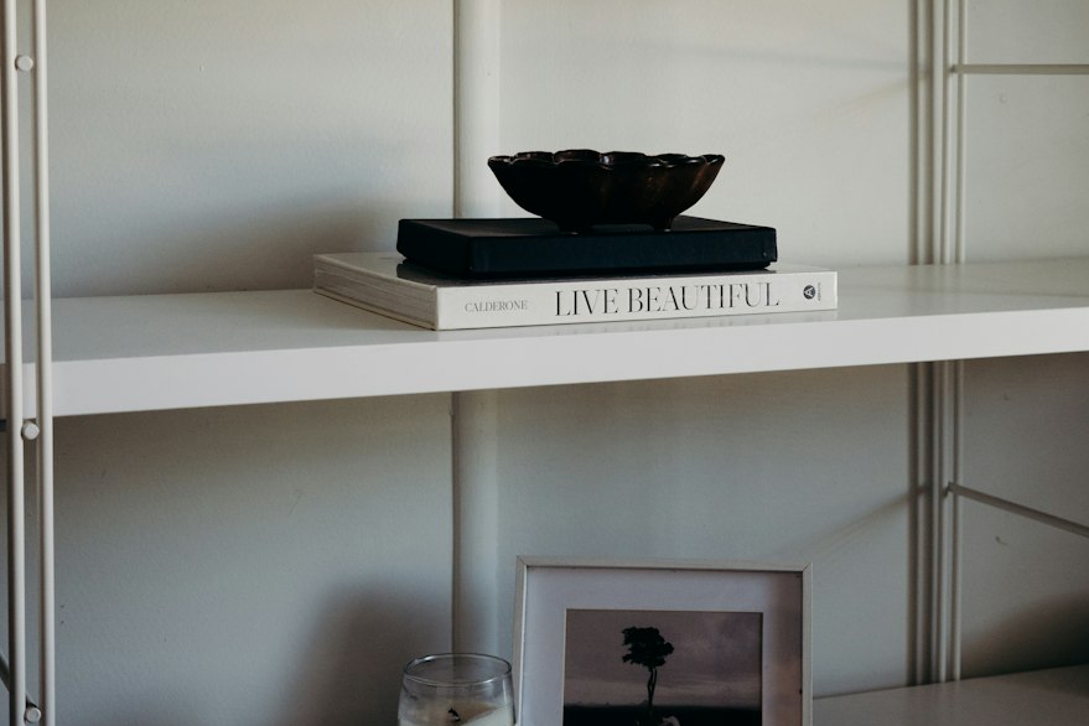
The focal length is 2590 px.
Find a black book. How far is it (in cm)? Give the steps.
Pixel: (586, 249)
Edge pixels: (397, 249), (774, 249)
Apparent span = 774 - 397 = 377 px
Real span ≈ 23.7 cm
Distance = focal length * real span / apparent span = 2590 * 23.7 / 377 = 162.8 cm
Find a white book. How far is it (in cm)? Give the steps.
Pixel: (564, 294)
Edge pixels: (315, 286), (834, 297)
Apparent span = sqrt((834 - 315)^2 + (297 - 286)^2) = 519 px
Real span ≈ 32.3 cm
Distance = focal length * real span / apparent span = 2590 * 32.3 / 519 = 161.2 cm
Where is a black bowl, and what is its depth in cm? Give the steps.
Pixel: (605, 186)
Edge pixels: (498, 182), (708, 186)
Apparent span = sqrt((708 - 498)^2 + (186 - 182)^2) = 210 px
Real span ≈ 13.2 cm
Distance = focal length * real span / apparent span = 2590 * 13.2 / 210 = 162.8 cm
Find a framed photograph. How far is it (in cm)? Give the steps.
Pixel: (663, 677)
Edge pixels: (516, 665), (808, 688)
Apparent span = sqrt((808 - 516)^2 + (688 - 665)^2) = 293 px
Real span ≈ 20.0 cm
Distance = focal length * real span / apparent span = 2590 * 20.0 / 293 = 176.8 cm
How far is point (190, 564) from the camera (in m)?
1.755
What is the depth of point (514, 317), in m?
1.571
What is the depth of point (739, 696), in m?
1.756
